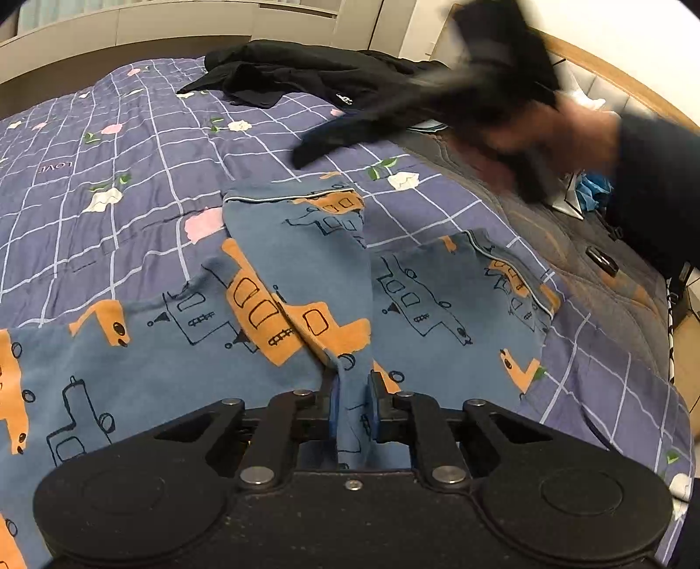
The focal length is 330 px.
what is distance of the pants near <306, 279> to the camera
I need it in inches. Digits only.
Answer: 8
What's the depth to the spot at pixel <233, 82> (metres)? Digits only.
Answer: 0.50
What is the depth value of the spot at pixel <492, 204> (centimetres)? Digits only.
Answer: 52
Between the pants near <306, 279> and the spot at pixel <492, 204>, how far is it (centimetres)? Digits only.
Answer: 45
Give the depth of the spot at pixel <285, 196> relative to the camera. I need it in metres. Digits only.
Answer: 0.28
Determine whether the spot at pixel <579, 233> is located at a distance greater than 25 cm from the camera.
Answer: yep
